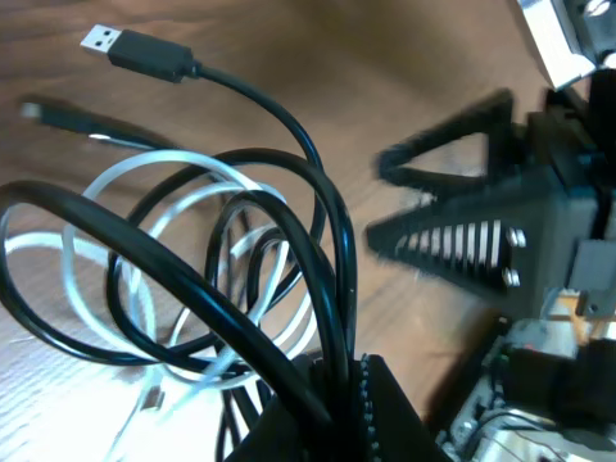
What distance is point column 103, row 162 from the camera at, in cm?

24.1 cm

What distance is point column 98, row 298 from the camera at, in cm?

23.8 cm

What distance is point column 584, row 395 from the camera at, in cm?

33.1 cm

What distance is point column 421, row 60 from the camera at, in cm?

40.3 cm

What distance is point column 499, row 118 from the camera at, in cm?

20.9 cm

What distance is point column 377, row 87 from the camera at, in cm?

36.8 cm

